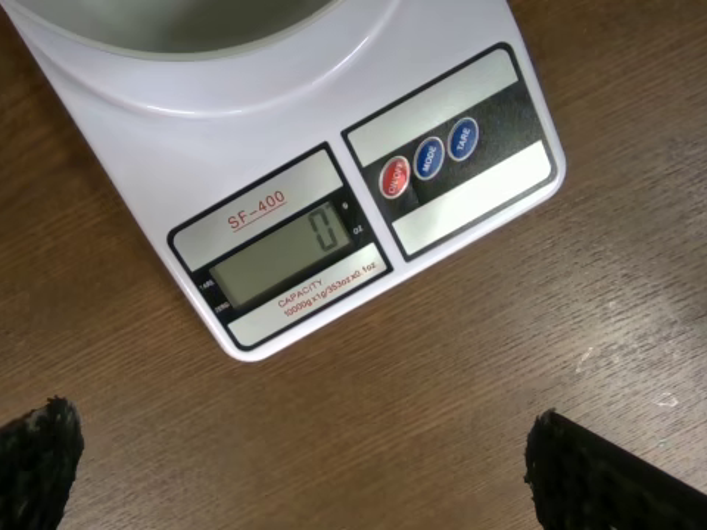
**Question:** how much further forward from the jaw tips to the scale near (282, 221)
I need it in centimeters. Reply in plain English.
**Answer:** Roughly 9.5 centimeters ahead of the tips.

**Question:** how to center the jaws on the scale near (282, 221)? left or right, up or down, how much
I need it in centimeters. Reply in plain English.
**Answer:** The move is 1.1 centimeters left and 0.9 centimeters up.

